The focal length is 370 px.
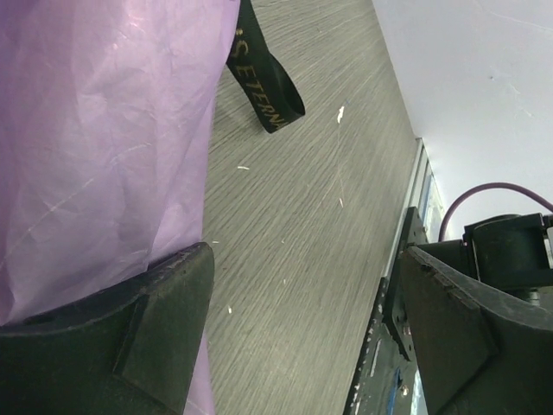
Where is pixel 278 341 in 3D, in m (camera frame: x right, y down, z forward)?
(0.002, 0.073, 0.205)

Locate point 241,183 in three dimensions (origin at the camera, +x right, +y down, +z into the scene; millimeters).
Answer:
(-18, -13, 205)

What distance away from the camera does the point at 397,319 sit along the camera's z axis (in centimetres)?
34.3

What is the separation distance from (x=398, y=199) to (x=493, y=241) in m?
0.135

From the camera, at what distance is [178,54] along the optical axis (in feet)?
0.394

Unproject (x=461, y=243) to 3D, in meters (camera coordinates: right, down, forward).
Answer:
(0.194, 0.038, 0.373)

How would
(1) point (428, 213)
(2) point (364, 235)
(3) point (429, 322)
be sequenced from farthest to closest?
(1) point (428, 213) > (2) point (364, 235) > (3) point (429, 322)

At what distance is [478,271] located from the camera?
342 mm

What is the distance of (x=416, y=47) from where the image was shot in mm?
550

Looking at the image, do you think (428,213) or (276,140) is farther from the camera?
(428,213)

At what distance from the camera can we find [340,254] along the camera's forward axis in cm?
28.9

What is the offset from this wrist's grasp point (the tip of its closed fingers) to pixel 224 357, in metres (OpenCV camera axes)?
(-0.035, 0.049, 0.022)

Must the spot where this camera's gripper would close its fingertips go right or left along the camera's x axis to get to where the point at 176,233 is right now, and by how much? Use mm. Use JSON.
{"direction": "left", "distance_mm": 49}

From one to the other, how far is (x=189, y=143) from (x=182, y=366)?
7.4 centimetres

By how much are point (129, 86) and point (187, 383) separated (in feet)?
0.301

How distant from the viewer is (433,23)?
20.68 inches

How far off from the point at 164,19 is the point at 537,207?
0.695 m

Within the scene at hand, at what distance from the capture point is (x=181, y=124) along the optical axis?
12.9 cm

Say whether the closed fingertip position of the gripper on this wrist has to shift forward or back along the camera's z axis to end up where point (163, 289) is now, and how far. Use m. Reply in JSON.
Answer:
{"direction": "back", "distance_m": 0.046}

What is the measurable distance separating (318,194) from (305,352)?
4.36 inches

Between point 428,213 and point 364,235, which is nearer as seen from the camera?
point 364,235

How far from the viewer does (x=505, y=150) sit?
0.583m

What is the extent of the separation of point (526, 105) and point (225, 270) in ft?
1.875

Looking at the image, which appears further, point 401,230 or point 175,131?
point 401,230

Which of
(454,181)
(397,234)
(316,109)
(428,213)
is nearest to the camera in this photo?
(316,109)

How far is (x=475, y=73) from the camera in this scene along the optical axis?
539mm

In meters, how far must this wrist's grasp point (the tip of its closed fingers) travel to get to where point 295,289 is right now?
0.086
